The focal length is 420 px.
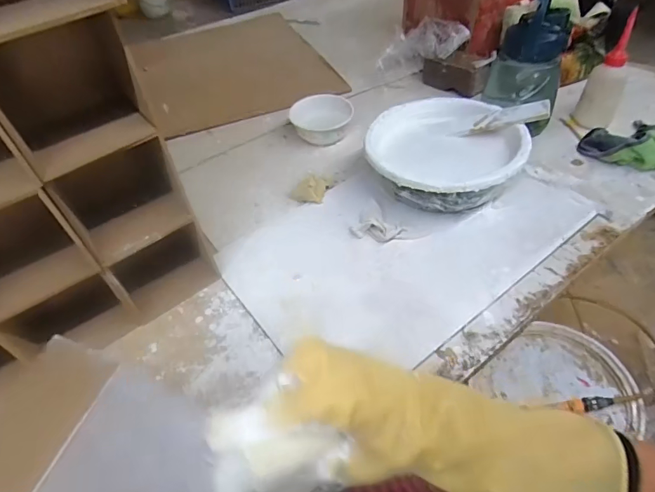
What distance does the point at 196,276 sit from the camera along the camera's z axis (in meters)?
0.569

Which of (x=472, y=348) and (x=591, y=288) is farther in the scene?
(x=591, y=288)

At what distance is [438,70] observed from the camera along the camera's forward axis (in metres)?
0.857

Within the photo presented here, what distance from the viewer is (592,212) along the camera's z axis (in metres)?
0.571

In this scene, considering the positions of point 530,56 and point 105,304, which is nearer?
point 105,304

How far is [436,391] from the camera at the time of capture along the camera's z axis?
0.300m

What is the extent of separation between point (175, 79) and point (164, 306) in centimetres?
64.2

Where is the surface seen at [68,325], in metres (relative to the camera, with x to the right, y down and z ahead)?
(-0.338, 0.103, 0.554)

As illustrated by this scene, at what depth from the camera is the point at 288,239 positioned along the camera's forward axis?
0.596 m

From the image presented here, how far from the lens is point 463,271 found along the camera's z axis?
20.89 inches

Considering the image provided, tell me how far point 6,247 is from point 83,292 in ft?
0.399

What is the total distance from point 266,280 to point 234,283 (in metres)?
0.042

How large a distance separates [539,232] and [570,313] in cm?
68.2

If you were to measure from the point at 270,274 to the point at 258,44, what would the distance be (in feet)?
2.526

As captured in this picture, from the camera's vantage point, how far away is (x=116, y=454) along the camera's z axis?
22.3cm

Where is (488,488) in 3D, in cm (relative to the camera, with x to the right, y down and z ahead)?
(10.5, 15.7, 27.6)

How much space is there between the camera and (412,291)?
520mm

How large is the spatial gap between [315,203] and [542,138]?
15.89 inches

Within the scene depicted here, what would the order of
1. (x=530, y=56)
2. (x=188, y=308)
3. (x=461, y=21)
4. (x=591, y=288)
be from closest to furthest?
(x=188, y=308)
(x=530, y=56)
(x=461, y=21)
(x=591, y=288)

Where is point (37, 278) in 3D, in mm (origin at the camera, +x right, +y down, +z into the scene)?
(-297, 33, 435)

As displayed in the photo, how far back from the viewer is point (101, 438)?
0.219 metres

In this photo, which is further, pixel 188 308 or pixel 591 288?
pixel 591 288

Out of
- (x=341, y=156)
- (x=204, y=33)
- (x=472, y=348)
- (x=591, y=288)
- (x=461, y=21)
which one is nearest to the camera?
(x=472, y=348)
